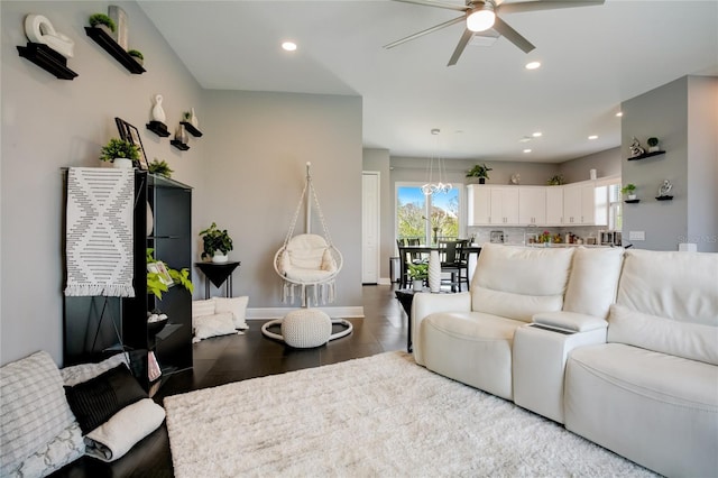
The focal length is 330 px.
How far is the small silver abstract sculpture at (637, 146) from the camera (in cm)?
437.1
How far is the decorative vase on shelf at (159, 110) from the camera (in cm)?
280.1
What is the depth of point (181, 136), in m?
3.346
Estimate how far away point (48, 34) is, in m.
1.642
